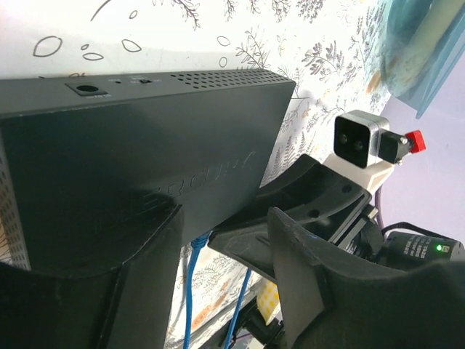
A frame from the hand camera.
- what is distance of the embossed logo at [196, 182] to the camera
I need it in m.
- 0.151 metres
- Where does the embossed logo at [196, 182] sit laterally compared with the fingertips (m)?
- left by 0.015 metres
